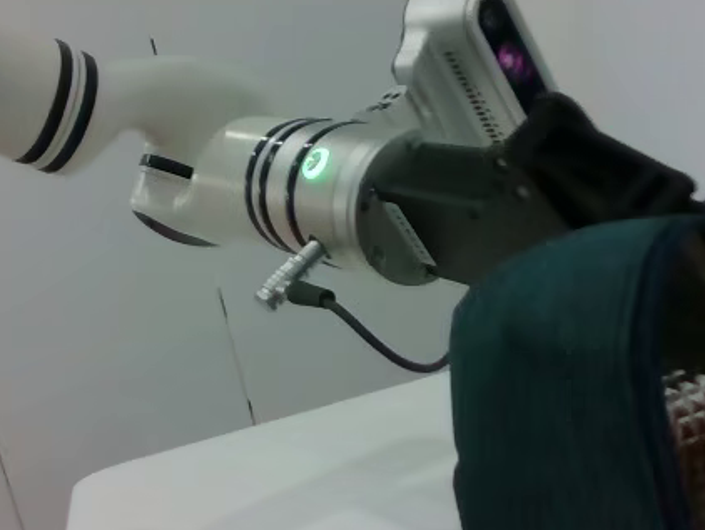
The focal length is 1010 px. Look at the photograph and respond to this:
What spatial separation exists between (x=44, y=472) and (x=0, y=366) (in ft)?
0.540

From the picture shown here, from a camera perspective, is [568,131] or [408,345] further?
[408,345]

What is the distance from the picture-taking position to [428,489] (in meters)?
0.582

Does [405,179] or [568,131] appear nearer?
[568,131]

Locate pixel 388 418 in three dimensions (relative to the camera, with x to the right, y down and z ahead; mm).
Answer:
(26, 111, 723)

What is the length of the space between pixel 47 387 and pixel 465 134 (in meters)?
1.158

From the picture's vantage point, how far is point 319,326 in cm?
150.3

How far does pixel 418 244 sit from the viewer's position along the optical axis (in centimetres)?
34.7

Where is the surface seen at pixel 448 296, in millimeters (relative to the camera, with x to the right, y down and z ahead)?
(145, 48, 1528)

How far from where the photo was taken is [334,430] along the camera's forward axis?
72.0 cm

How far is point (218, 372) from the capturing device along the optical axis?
4.887 ft

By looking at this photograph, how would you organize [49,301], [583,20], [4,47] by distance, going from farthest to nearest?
[49,301]
[583,20]
[4,47]

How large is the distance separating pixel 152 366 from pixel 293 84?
45.6 centimetres

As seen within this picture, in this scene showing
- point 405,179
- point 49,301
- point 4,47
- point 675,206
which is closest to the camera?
point 675,206

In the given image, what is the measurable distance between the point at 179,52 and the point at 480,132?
1.088 m

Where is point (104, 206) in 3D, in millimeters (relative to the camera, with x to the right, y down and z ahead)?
(-350, -82, 1430)

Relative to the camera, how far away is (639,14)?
36.04 inches

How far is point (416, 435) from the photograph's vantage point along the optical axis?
0.675 meters

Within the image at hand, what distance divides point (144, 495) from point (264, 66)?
893 millimetres

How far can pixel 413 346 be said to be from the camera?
1.530 m

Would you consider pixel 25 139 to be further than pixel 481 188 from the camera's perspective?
Yes

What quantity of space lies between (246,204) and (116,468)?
382mm

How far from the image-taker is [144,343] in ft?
4.800
